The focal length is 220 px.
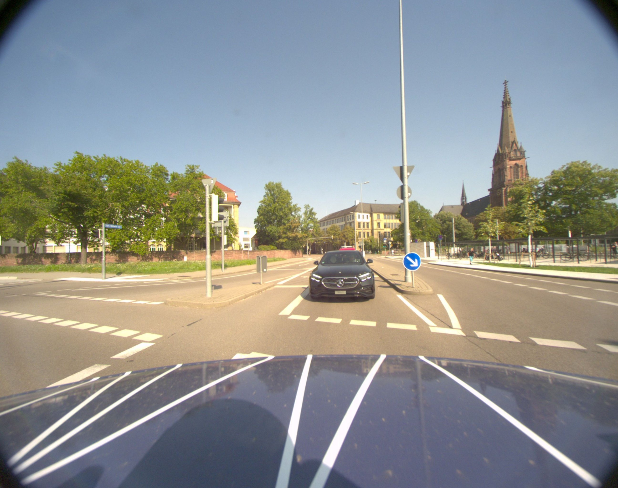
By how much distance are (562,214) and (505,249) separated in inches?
671

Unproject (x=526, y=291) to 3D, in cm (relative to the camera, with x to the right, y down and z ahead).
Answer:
(744, 155, 746)

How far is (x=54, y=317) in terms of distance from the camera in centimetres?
588

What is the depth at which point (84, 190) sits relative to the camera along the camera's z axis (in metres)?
21.4

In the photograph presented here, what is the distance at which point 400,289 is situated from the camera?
24.6 feet

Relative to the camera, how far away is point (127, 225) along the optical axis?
38.9 meters

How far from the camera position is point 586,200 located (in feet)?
150

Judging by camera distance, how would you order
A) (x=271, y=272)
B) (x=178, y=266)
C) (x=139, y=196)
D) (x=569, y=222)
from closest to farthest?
(x=271, y=272) → (x=178, y=266) → (x=139, y=196) → (x=569, y=222)

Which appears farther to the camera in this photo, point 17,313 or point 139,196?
point 139,196

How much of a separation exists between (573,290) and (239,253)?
151 ft

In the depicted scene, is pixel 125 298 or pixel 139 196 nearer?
pixel 125 298

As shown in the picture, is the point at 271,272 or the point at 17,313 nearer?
the point at 17,313

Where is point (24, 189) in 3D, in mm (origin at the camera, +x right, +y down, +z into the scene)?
(-43269, -8558, 32861)

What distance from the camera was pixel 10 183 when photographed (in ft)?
115

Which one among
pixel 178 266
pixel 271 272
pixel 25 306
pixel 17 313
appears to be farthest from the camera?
pixel 178 266

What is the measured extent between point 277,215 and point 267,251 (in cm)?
1679

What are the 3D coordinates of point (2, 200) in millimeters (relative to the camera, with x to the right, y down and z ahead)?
(-47726, -7200, 33676)

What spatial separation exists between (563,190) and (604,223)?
9.72m

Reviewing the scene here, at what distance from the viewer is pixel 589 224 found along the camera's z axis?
1794 inches

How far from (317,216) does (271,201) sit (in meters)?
13.8

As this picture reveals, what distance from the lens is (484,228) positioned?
884 inches

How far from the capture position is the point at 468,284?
357 inches

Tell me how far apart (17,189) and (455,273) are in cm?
5722
